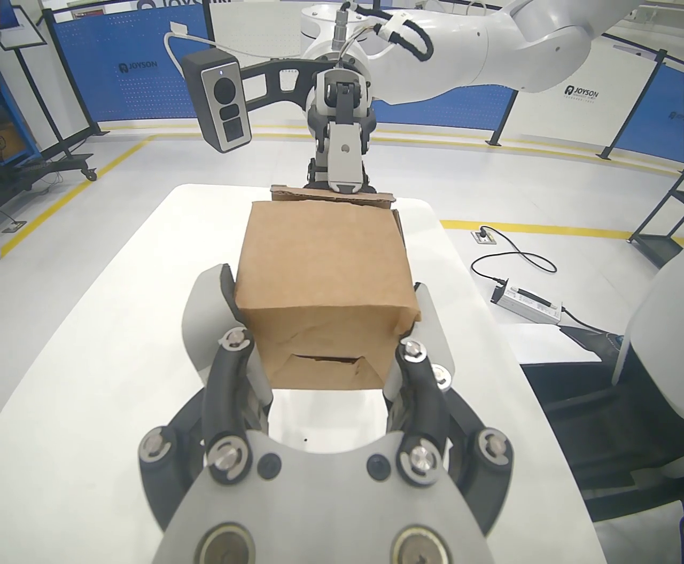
The estimated width of the carton is 7.2 centimetres.
At full length, the carton measures close to 10.2 centimetres.
